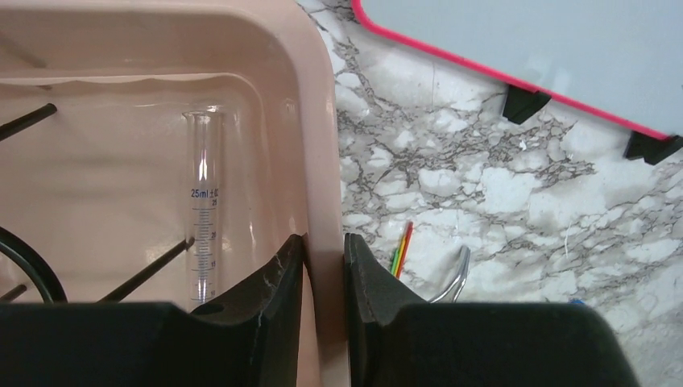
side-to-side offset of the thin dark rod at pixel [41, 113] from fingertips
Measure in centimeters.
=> left by 16.8 cm
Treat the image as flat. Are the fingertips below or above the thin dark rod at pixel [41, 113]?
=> below
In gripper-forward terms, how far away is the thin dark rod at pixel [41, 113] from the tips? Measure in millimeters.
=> approximately 86 mm
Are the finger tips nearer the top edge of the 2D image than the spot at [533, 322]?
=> yes
